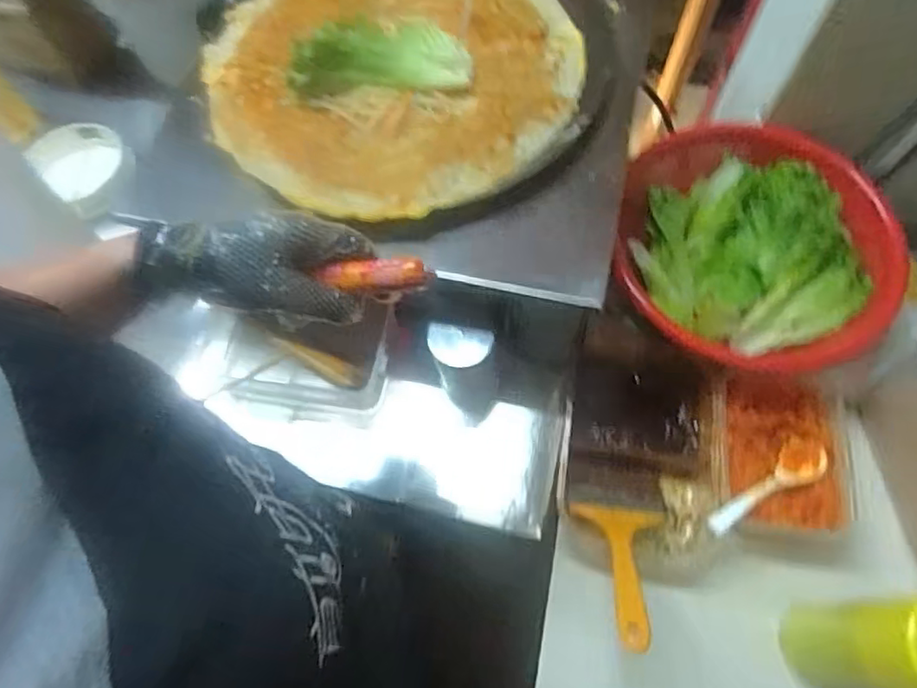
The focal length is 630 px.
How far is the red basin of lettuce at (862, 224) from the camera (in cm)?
67.2
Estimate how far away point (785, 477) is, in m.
0.567
